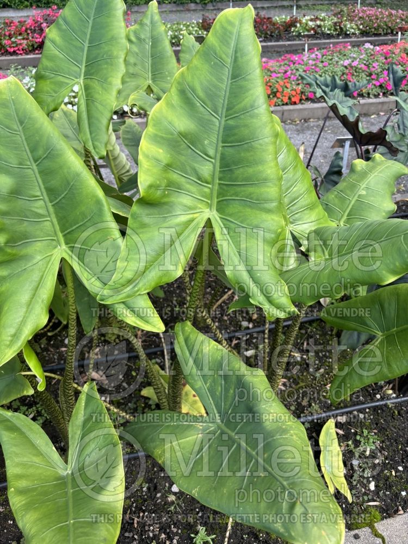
The width across the green foliage @ <333, 459> works out to 36mm.
The span of the leaf midrib @ <221, 129> along its longest direction is 256mm.
As for the plant stem @ <189, 317> and the black irrigation hose @ <170, 348>, the farther away is the black irrigation hose.
